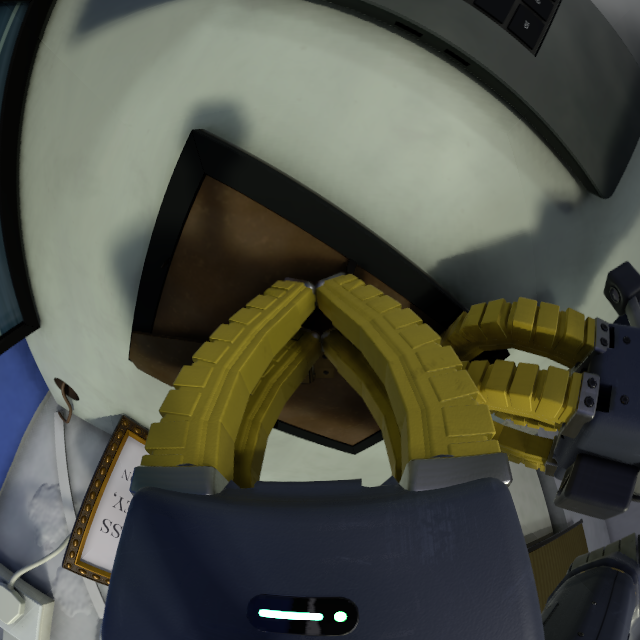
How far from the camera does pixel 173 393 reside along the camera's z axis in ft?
0.256

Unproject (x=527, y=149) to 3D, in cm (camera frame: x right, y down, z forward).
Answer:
(11.3, -9.3, 10.0)

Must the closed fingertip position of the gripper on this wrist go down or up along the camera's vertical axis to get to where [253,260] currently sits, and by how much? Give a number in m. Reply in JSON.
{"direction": "up", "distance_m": 0.029}

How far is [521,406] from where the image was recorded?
89 mm

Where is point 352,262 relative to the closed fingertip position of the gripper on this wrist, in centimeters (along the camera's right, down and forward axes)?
(1.7, -2.6, -1.2)

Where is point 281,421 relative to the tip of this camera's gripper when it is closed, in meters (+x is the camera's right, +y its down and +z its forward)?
(-0.034, 0.094, 0.090)

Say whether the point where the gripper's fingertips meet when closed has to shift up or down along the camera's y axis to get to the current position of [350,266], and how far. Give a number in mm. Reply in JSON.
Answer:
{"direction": "up", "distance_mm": 24}

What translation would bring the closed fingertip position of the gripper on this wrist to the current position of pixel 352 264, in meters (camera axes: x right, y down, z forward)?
(0.017, -0.025, -0.012)

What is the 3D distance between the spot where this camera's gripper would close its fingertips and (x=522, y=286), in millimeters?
142

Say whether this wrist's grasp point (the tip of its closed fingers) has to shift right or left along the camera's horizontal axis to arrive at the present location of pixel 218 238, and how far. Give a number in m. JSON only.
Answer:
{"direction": "left", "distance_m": 0.052}

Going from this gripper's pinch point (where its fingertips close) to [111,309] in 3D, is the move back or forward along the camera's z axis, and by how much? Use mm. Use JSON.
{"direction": "forward", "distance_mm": 35}

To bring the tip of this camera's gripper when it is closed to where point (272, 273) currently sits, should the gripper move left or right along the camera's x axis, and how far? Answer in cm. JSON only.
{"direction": "left", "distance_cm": 2.5}

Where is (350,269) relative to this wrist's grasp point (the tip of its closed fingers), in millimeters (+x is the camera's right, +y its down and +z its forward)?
(16, -22, -13)

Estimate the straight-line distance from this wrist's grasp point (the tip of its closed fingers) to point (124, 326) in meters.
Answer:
0.171

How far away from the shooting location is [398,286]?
0.144m

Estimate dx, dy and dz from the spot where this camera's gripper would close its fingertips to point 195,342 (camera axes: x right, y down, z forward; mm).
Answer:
(-82, 17, 24)

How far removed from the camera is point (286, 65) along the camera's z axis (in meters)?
0.088
